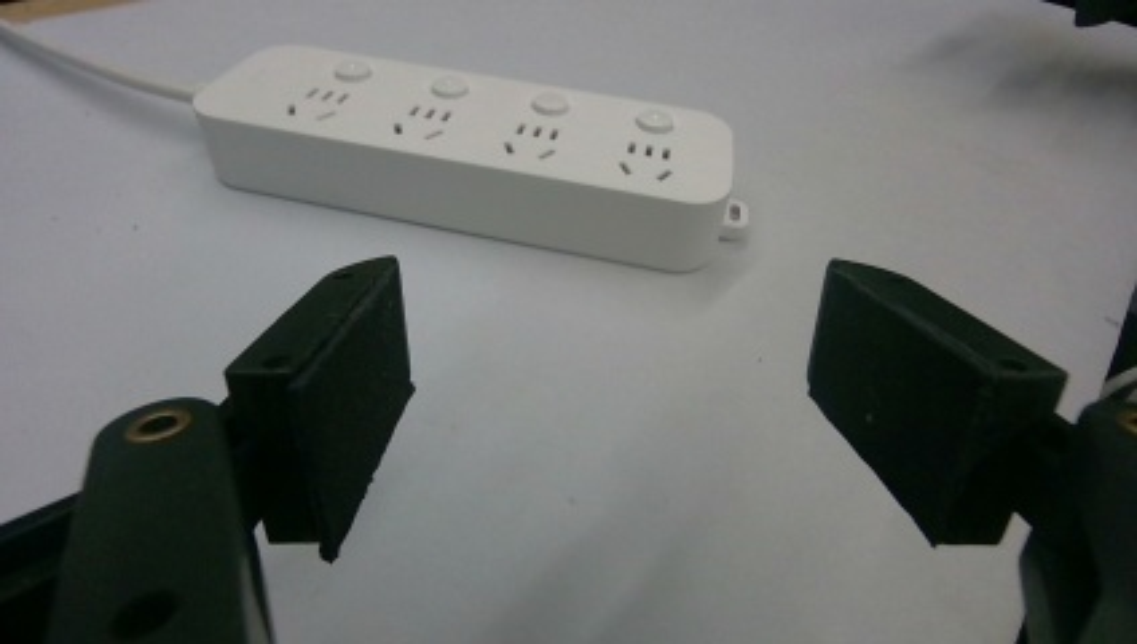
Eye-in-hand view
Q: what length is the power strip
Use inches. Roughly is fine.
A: 8 inches
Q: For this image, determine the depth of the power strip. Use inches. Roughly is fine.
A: 8 inches
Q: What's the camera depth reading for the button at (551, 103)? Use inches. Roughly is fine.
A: 9 inches
